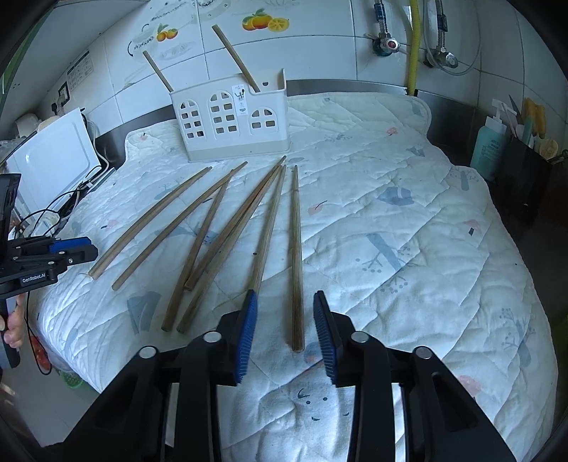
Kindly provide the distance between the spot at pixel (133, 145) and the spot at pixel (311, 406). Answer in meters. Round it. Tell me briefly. The distance is about 0.69 m.
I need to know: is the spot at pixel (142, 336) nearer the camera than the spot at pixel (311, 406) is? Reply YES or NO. NO.
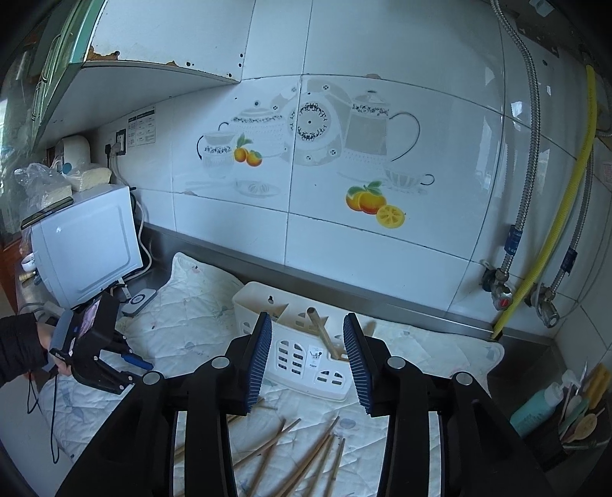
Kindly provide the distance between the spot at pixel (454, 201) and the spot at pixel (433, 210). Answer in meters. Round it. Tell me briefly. The distance is about 0.04 m.
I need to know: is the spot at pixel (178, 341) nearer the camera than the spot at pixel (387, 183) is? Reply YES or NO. NO.
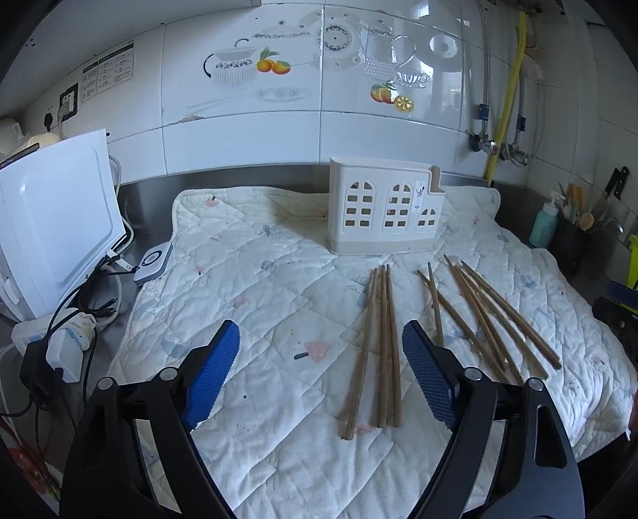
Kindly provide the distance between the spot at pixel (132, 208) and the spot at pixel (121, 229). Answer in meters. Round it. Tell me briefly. The distance is about 0.08 m.
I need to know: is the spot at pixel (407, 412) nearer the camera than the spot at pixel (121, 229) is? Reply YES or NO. YES.
